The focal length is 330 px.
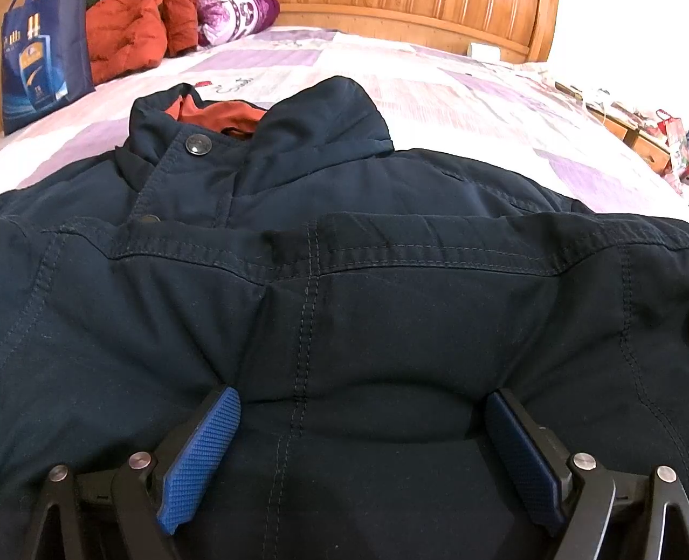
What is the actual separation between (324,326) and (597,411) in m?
0.098

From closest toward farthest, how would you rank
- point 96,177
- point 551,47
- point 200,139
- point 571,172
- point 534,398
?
point 534,398
point 96,177
point 200,139
point 571,172
point 551,47

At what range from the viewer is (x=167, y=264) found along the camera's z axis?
0.336ft

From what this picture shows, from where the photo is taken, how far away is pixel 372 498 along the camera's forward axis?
0.241ft

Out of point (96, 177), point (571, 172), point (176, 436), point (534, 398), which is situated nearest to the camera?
point (176, 436)

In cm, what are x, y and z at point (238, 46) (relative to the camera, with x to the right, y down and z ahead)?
(-33.6, -71.8, 79.7)

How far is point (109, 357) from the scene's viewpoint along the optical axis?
91 mm

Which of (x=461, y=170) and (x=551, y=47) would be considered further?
(x=551, y=47)

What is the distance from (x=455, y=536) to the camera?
0.193 feet

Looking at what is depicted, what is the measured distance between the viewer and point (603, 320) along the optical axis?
0.091 meters

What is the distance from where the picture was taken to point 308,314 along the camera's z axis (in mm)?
101

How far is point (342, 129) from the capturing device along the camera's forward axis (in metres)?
0.196

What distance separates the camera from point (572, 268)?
0.333 ft

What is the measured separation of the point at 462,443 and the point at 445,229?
72 mm

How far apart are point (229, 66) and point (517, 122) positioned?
574 mm

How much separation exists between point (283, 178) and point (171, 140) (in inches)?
3.72

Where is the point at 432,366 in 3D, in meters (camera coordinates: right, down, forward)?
(0.027, 0.026, 0.097)

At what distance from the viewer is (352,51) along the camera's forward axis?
77.1 cm

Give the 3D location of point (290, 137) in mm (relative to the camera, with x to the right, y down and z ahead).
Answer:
(-32, -84, 182)

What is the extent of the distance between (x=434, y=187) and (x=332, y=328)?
10.7 centimetres

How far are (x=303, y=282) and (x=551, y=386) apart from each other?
9.1 centimetres

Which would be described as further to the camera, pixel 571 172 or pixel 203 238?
pixel 571 172
